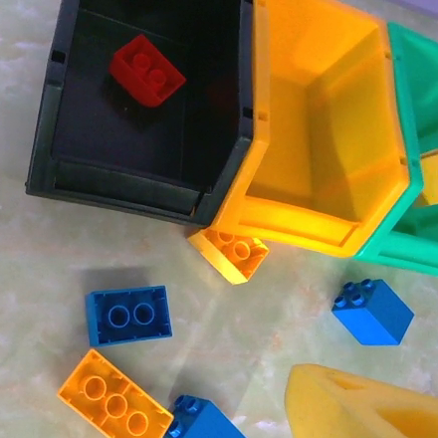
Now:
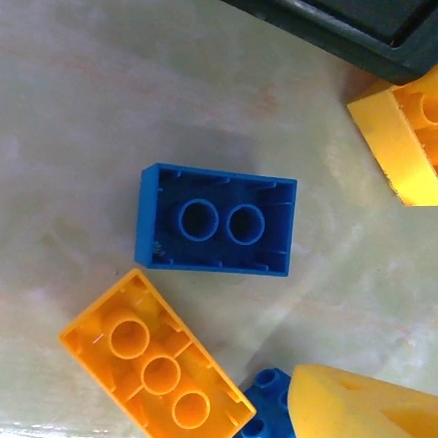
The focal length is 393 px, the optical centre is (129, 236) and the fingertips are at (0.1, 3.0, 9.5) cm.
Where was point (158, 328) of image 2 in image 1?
[110, 380]
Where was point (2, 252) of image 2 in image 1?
[14, 357]
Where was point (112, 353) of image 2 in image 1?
[87, 398]
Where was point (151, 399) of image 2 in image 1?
[114, 423]
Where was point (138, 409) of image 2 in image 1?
[108, 430]
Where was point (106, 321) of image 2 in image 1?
[80, 381]
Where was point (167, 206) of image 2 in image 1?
[101, 312]
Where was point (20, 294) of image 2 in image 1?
[27, 380]
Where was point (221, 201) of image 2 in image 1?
[129, 304]
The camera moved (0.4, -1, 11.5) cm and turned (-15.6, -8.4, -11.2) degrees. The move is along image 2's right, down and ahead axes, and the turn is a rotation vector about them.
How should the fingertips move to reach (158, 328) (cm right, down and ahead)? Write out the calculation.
Match in image 1: (110, 380)
Lens distortion: small
With the camera's turn undone = (110, 380) rotated by (15.6, 8.4, 11.2) degrees = (151, 267)
Parallax in y = 267 − 328 = -61 px
Pixels from centre = 267 − 236 = 31 px
Depth = (focal length × move down − pixels from centre × move ahead) ÷ parallax = (393 × (-1) − 31 × 11.5) ÷ (-61) = (-393 − 356.5) ÷ (-61) = -749.5 ÷ (-61) = 12.3 cm
Right of the camera = (x − centre x) × depth ÷ focal length = (158 − 129) × 12.3 ÷ 393 = 0.9 cm
Down from the camera = (y − centre y) × depth ÷ focal length = (328 − 236) × 12.3 ÷ 393 = 2.9 cm
From the fingertips = (right, down, depth) − fingertips = (0.9, 2.9, 12.3) − (0.1, 3.0, 9.5) = (0.8, -0.1, 2.8) cm
Between the fingers? no
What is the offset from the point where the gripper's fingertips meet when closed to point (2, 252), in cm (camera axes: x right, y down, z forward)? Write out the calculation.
Match in image 1: (14, 357)
Lens distortion: small
With the camera's turn undone = (14, 357) rotated by (15.6, 8.4, 11.2) degrees = (68, 228)
Parallax in x = 68 − 2 = 66 px
Pixels from centre = 68 − 129 = -61 px
Depth = (focal length × move right − pixels from centre × move ahead) ÷ parallax = (393 × 0.4 − (-61) × 11.5) ÷ 66 = (157.2 − (-701.5)) ÷ 66 = 858.7 ÷ 66 = 13.0 cm
Right of the camera = (x − centre x) × depth ÷ focal length = (2 − 129) × 13.0 ÷ 393 = -4.2 cm
Down from the camera = (y − centre y) × depth ÷ focal length = (252 − 236) × 13.0 ÷ 393 = 0.5 cm
From the fingertips = (right, down, depth) − fingertips = (-4.2, 0.5, 13.0) − (0.1, 3.0, 9.5) = (-4.3, -2.5, 3.5) cm
Between the fingers? no
